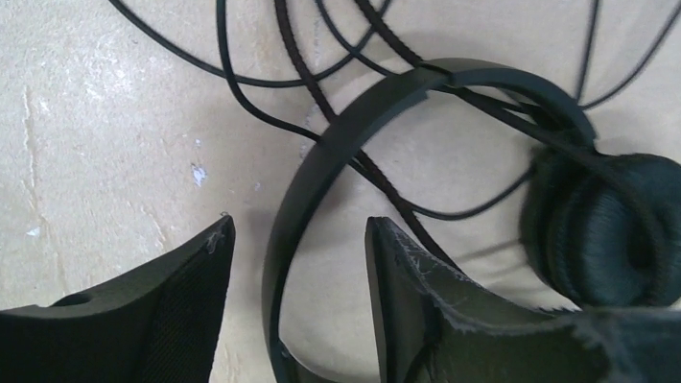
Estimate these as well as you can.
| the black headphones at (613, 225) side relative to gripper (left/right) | right |
